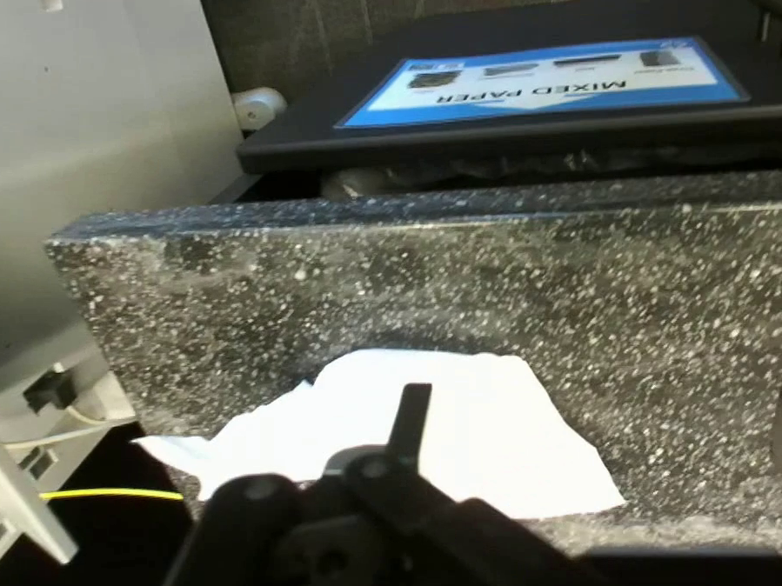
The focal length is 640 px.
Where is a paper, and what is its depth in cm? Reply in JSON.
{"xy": [507, 457], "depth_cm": 32.1}
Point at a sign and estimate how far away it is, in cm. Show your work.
Location: (654, 72)
Edges: (374, 93), (722, 68)
Size in pixels = √((722 − 374)² + (93 − 68)²) = 349 px
Real size ≈ 28.6 cm
Distance = focal length × real size / size in pixels = 640 × 28.6 / 349 = 52.4 cm
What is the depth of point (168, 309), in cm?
32.6
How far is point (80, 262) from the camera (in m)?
0.315
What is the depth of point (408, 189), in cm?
49.0
